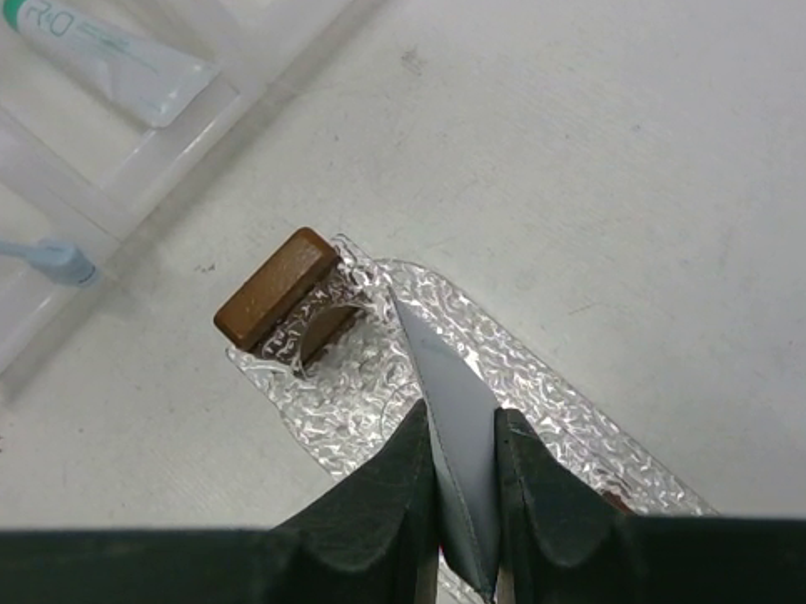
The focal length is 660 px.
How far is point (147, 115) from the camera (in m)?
0.351
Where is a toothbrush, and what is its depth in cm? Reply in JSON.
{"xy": [59, 259], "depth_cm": 32.3}
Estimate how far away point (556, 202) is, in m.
0.368
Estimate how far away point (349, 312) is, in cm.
33.7
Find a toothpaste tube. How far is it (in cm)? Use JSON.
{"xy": [144, 75], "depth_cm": 35.7}
